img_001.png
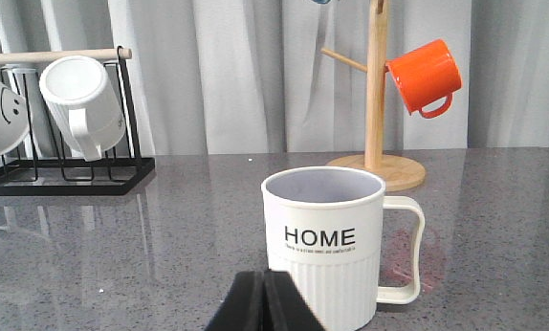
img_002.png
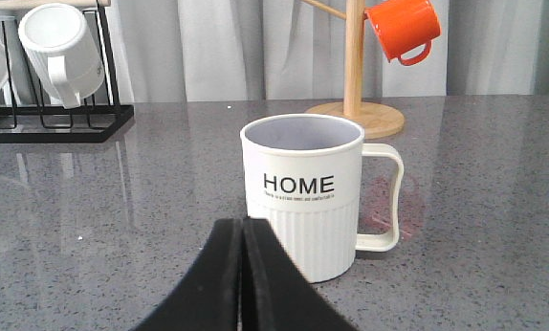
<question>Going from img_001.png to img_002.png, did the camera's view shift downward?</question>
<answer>Yes</answer>
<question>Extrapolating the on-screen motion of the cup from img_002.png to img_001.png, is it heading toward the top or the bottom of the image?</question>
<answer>The bottom</answer>
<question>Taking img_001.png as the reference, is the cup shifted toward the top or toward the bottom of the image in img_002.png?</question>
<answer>Toward the top</answer>
